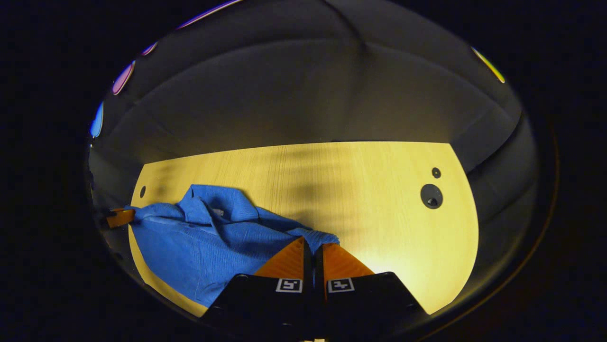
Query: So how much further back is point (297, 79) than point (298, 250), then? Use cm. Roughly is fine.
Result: 4 cm.
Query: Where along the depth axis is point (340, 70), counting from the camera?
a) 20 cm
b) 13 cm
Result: b)
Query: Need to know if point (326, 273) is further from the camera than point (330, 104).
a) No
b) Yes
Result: a)
